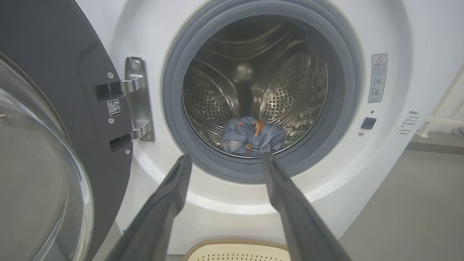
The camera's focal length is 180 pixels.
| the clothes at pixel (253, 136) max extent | 15.5 cm |
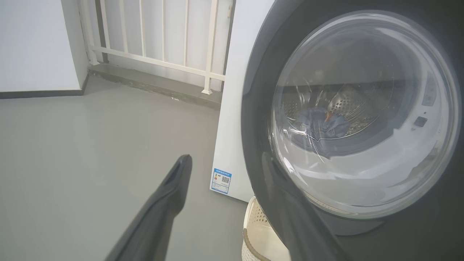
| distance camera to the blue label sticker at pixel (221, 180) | 62.0 cm |
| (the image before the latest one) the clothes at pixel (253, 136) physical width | 9.1 cm |
